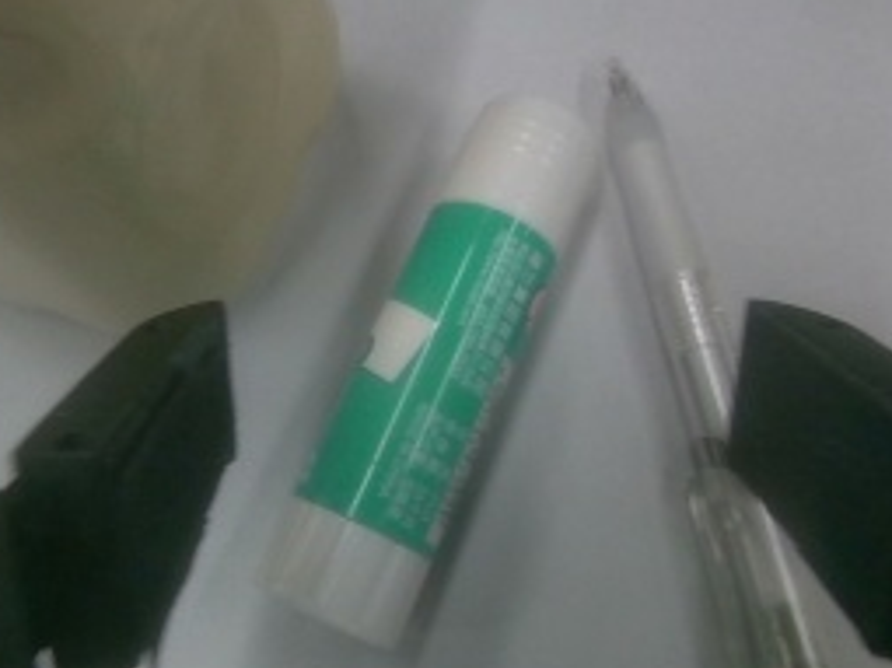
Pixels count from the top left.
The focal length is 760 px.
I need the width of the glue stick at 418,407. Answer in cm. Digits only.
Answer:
2.4
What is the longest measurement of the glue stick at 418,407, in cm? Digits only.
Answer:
9.6
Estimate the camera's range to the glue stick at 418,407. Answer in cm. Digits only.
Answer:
12.0
